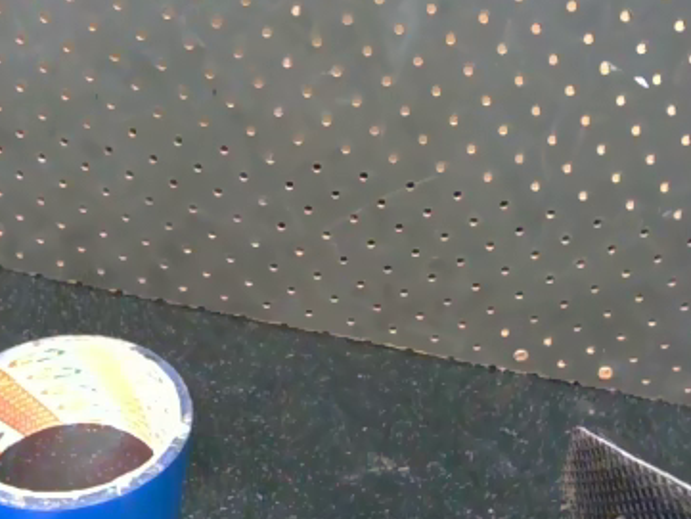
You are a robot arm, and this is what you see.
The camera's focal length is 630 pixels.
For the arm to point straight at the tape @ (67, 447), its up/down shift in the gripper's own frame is 140 mm down.
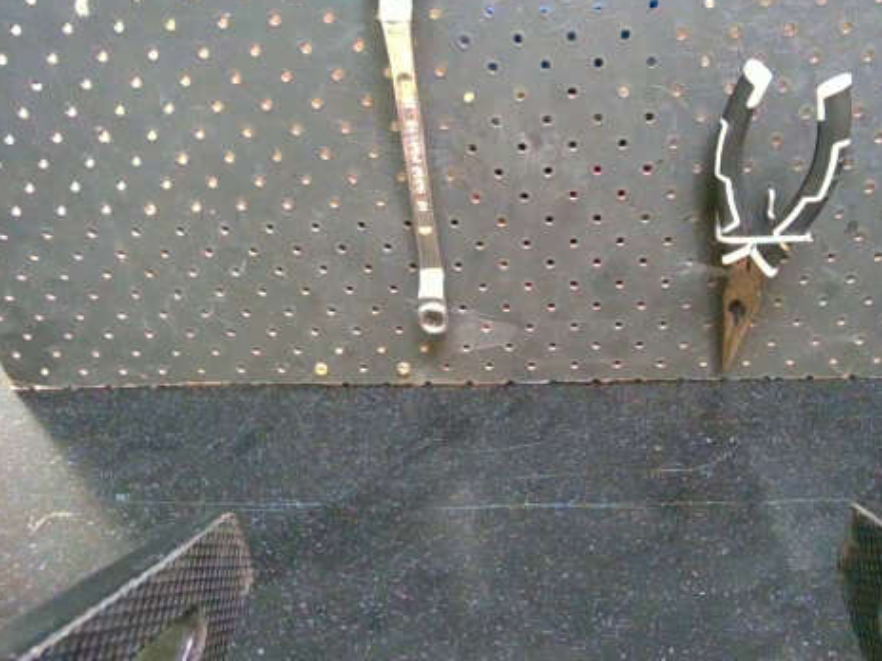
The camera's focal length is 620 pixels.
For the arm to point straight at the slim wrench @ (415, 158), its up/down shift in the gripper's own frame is 9 mm up.
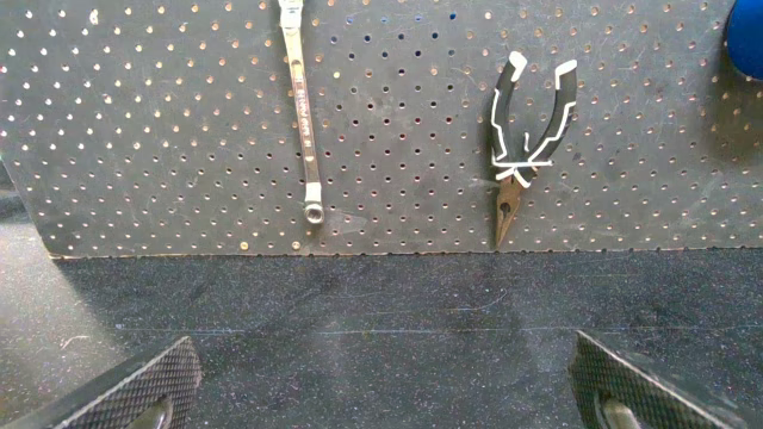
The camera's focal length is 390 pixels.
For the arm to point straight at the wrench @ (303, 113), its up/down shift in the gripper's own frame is 9 mm up.
